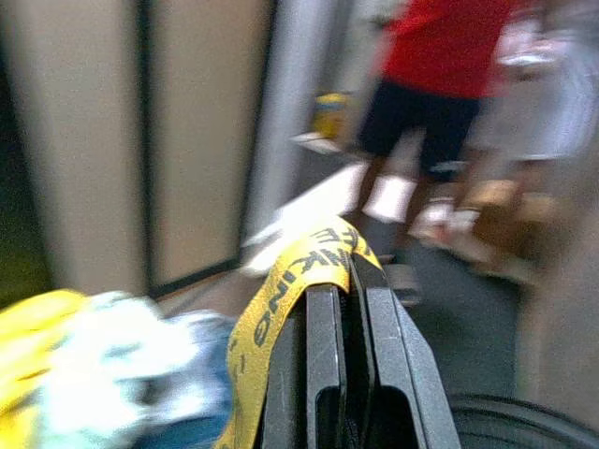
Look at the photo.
From this vantage point, how far off is the spot at <17, 376>? No need to be exact.
299 mm
Ranking the spot at <219, 62> and the spot at <389, 356> by distance from the camera, which comes out farther?
The spot at <219, 62>
How much more remote from the camera is the spot at <36, 329> than the spot at <397, 433>? No need to be exact.
297 mm
whats closer to the camera the spot at <120, 419> or the spot at <24, 338>
The spot at <120, 419>
